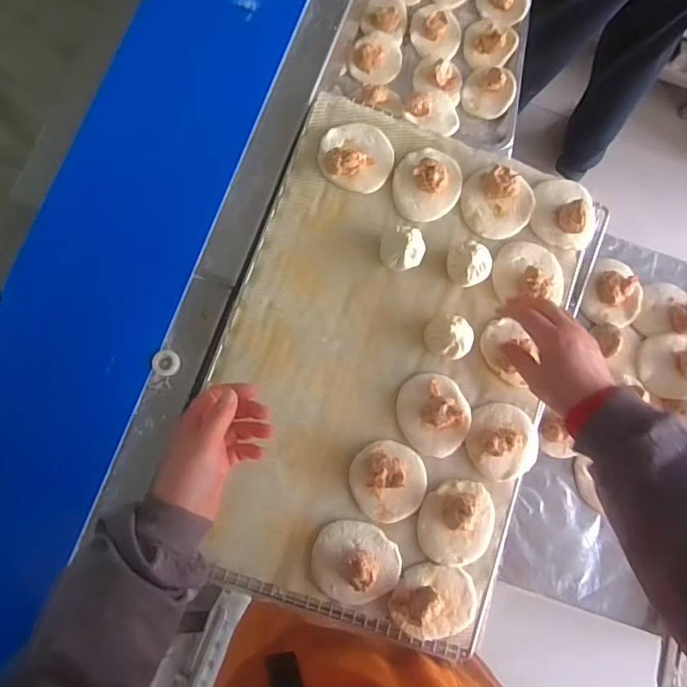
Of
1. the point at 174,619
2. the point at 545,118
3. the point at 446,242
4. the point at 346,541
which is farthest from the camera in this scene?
the point at 545,118

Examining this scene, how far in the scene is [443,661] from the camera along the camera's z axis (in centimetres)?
59.8

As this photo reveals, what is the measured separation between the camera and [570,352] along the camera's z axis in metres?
0.483

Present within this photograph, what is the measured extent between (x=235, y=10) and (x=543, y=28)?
656 millimetres

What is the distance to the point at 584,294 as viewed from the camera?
69.2 cm

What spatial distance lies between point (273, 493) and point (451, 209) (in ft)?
1.381

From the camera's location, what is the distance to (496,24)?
893mm

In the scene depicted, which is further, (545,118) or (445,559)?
(545,118)

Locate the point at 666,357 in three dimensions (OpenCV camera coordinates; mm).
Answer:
(438, 19, 693)

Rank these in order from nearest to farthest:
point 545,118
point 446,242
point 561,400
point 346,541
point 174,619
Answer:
point 174,619 < point 561,400 < point 346,541 < point 446,242 < point 545,118

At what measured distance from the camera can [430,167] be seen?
63.2 cm

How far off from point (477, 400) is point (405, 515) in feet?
0.539

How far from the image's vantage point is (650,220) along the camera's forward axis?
5.763 ft

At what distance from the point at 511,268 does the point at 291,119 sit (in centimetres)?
34.5

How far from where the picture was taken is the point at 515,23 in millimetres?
902

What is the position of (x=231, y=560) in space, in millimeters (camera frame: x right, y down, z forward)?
(-129, 250, 588)

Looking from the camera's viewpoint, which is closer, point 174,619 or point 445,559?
point 174,619

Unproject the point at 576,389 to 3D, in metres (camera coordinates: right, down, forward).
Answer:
(0.220, 0.044, 0.483)

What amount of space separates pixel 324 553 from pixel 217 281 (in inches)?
13.85

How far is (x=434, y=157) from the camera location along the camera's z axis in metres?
0.663

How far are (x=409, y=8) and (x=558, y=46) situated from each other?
365 millimetres

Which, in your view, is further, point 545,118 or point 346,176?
point 545,118

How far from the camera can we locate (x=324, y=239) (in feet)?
2.118
